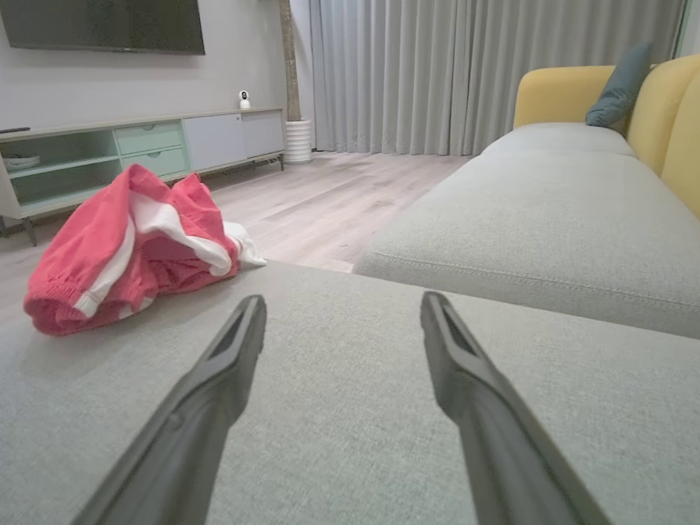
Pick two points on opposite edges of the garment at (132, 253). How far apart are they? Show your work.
Actual size ≈ 12.5 cm
Endpoints: (106, 186), (151, 303)
Apparent size = √((151 - 106)² + (303 - 186)²) = 125 px
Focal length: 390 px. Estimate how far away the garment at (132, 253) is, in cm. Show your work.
Depth = focal length · actual size / apparent size = 390 · 12.5 / 125 = 39.0 cm
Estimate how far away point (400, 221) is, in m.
0.720
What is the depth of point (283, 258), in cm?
150.2
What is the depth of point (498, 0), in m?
3.051
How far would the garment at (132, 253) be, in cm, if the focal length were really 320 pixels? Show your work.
Depth = focal length · actual size / apparent size = 320 · 12.5 / 125 = 32.0 cm
